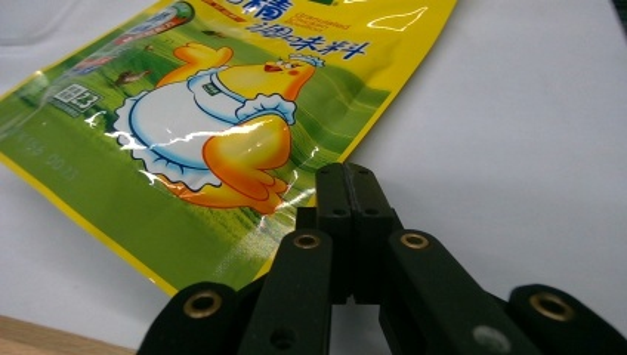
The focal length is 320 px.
| the cartoon chick at pixel (221, 111) rearward offset from the point at (370, 178) | 4.6 cm |
| the point at (550, 24) rearward offset from the point at (605, 224) | 5.5 cm |
| the point at (90, 17) rearward offset from the point at (417, 154) | 6.0 cm |
| the point at (360, 58) rearward offset from the point at (530, 216) | 3.8 cm |
